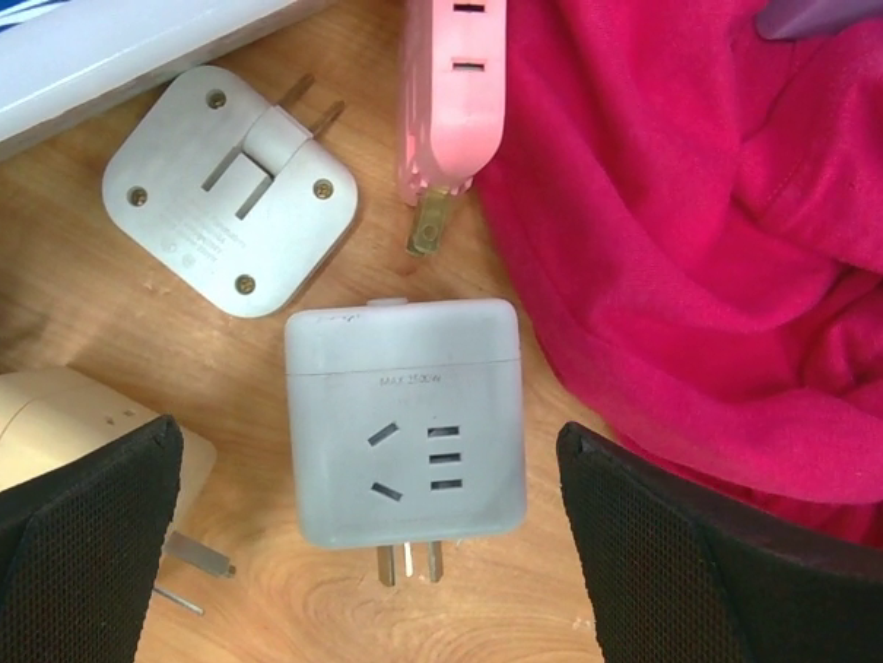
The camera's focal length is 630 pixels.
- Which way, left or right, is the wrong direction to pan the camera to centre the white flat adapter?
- Right.
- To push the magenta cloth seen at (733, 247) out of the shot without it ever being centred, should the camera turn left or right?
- Left.
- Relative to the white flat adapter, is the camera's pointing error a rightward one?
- Yes.
